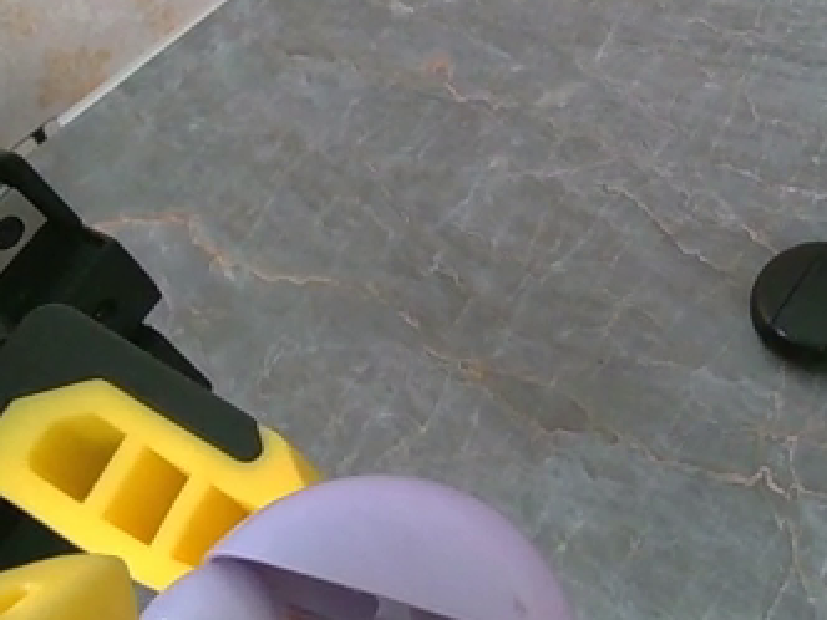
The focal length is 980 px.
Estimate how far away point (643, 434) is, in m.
0.361
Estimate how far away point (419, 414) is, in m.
0.398
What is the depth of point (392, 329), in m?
0.426
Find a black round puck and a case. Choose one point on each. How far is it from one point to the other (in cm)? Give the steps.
Black round puck: at (820, 302), depth: about 34.5 cm
Case: at (412, 591), depth: about 11.0 cm
Difference across the image: about 12.0 cm
Depth difference = 34.5 - 11.0 = 23.5 cm
Straight-line distance = sqrt(difference across the image^2 + depth difference^2) = sqrt(12.0^2 + 23.5^2) = 26.4 cm
